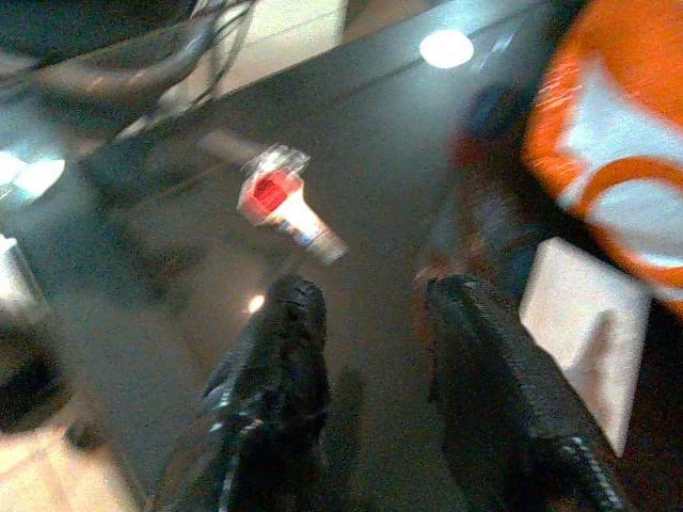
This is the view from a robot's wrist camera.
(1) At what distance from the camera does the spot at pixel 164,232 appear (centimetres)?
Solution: 17.6 centimetres
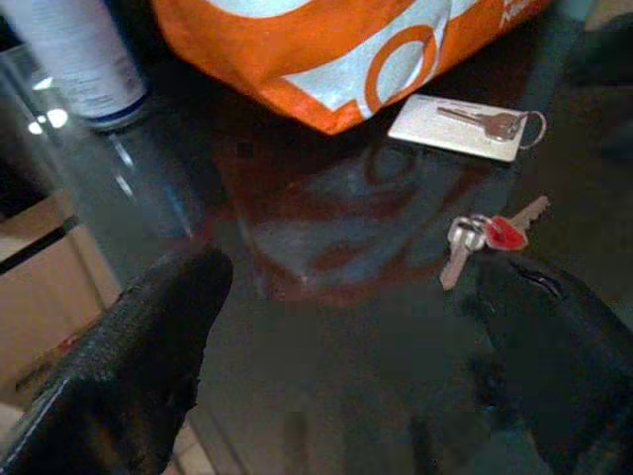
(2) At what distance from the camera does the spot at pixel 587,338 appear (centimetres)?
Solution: 6.5 centimetres
